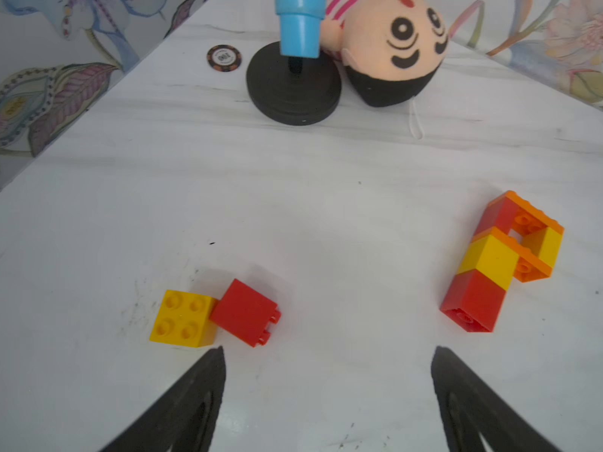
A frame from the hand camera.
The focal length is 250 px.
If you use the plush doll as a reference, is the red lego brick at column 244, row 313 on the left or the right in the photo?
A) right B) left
B
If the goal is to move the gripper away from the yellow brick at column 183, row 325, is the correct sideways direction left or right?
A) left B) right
B
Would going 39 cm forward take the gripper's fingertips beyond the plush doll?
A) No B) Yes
B
